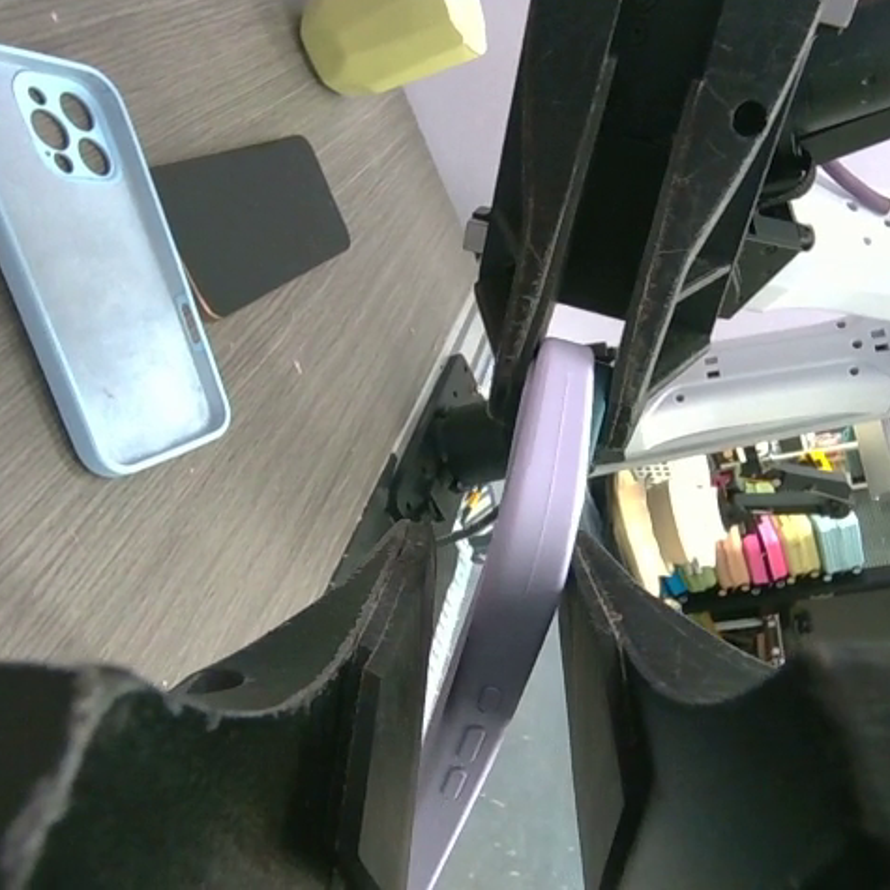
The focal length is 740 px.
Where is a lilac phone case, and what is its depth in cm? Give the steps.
Pixel: (531, 551)
Endpoints: (471, 610), (546, 632)
Size in pixels = √((546 − 471)² + (632 − 610)²) = 78 px
Physical size ≈ 1.2 cm
Depth = focal length × physical size / size in pixels = 740 × 1.2 / 78 = 11.4 cm
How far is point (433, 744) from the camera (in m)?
0.12
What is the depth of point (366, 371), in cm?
50.1
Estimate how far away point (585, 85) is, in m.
0.16
